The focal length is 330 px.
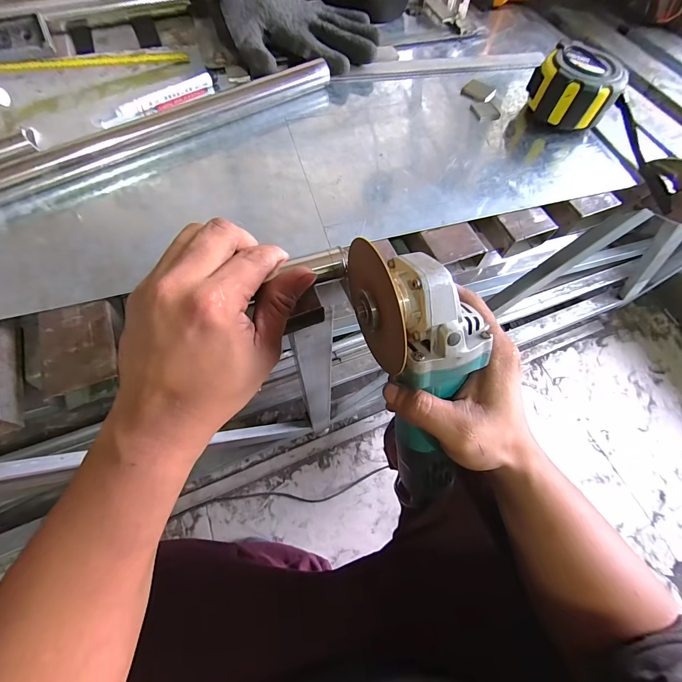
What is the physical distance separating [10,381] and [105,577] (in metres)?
0.153

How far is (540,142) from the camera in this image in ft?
1.160

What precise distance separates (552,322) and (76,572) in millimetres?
1212

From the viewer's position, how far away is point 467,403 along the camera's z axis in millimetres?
240

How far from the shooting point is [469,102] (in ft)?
1.211

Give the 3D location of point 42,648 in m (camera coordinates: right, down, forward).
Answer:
(-0.160, 0.165, 0.178)

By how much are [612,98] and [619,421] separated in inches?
43.75

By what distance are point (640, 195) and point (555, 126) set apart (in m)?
0.109

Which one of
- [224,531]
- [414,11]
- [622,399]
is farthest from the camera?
[622,399]

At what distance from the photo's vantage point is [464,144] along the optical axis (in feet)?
1.114

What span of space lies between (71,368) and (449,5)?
1.943 ft

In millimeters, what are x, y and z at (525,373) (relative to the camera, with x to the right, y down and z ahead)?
(650, 116, 1171)

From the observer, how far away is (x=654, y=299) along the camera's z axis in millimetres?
1259

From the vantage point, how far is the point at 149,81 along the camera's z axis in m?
0.370

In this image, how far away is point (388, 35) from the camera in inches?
16.35

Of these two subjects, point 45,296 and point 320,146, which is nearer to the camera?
point 45,296

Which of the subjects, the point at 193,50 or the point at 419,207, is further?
the point at 193,50

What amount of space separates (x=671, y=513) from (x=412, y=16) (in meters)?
1.352

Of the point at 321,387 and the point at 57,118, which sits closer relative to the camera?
the point at 57,118

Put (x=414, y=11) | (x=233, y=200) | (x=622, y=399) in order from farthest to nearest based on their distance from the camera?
(x=622, y=399), (x=414, y=11), (x=233, y=200)

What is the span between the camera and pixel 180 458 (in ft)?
0.680

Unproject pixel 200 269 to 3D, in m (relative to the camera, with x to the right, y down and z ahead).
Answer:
(-0.082, -0.042, 0.193)

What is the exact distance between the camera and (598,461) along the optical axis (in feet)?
3.373
